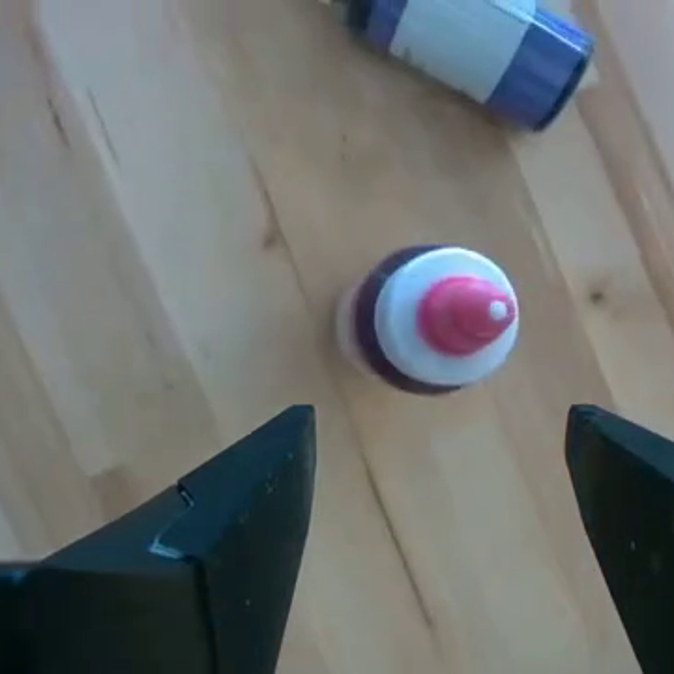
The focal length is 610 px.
What forward distance along the tool axis separates the fingertips from the upright pink-capped bottle at pixel (x=431, y=321)? Report lengths in inches. Digits only.
Answer: 0.3
How much higher or lower than the tool line is the upright pink-capped bottle at pixel (x=431, y=321), as seen by the wrist camera? Report lengths in inches.
Answer: 0.8 up
How much do the fingers need to go left or right to get in line with the upright pink-capped bottle at pixel (x=431, y=321)? Report lengths in inches.
Answer: 0.2 left
